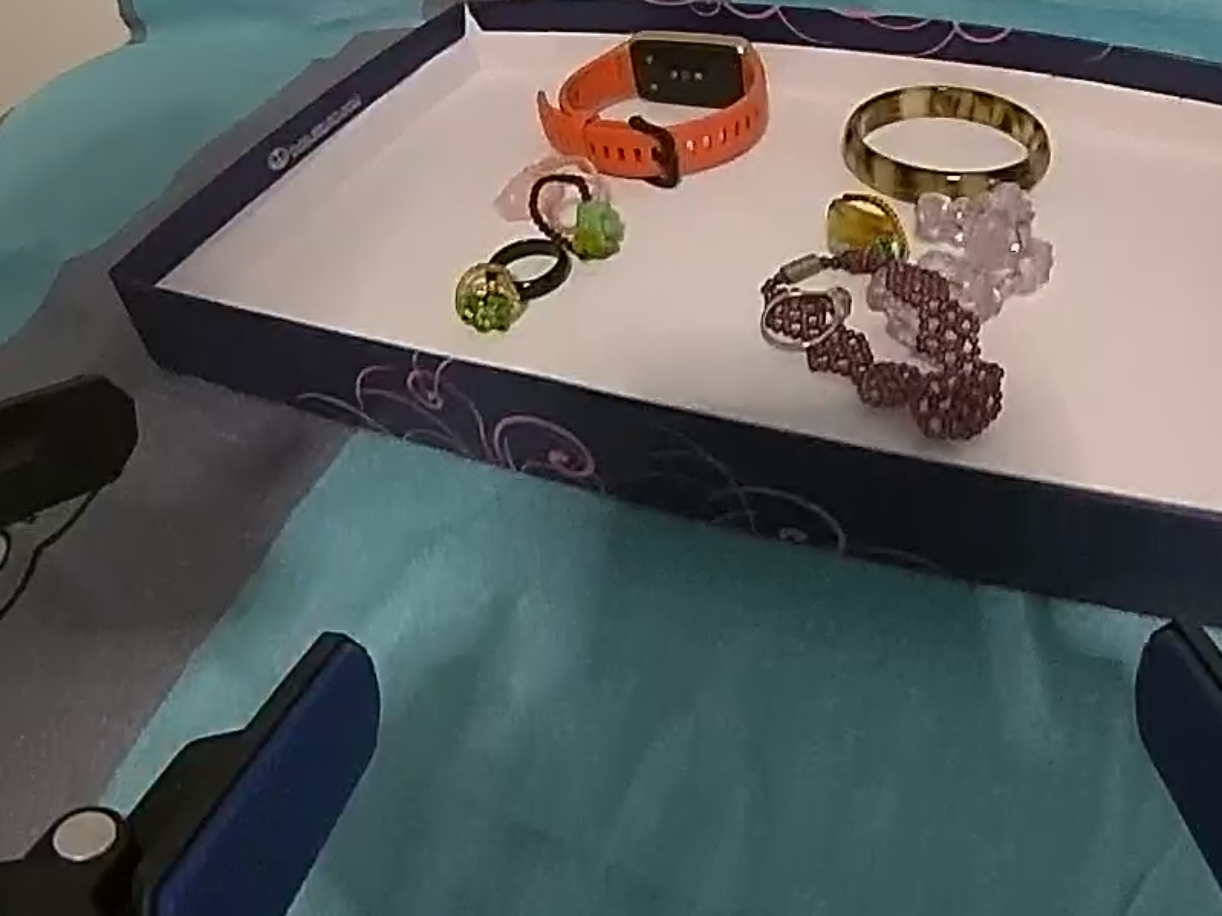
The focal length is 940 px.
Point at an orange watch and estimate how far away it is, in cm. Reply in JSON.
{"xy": [673, 69], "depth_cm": 30.0}
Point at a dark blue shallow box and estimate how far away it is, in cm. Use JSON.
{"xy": [1184, 456], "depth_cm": 18.4}
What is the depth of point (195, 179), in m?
0.306
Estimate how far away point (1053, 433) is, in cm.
19.2
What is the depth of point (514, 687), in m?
0.157
